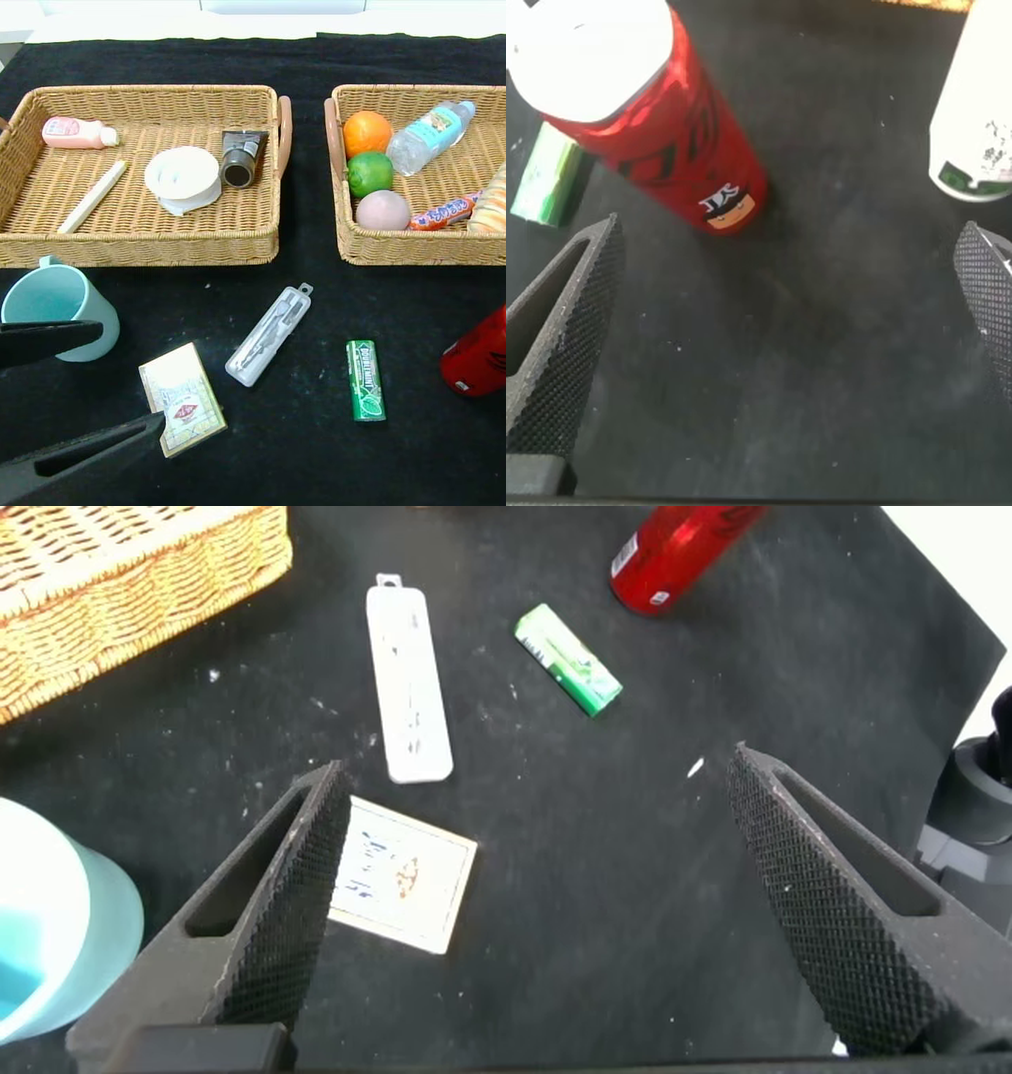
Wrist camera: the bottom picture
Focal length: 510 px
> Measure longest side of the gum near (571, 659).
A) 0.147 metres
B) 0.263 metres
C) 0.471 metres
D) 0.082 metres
D)
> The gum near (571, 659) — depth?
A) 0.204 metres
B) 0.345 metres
B)
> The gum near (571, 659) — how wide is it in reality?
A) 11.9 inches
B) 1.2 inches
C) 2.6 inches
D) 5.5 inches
B)
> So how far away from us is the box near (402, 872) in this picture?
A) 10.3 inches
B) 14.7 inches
A)
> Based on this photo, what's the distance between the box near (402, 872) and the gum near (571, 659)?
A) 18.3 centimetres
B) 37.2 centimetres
A)
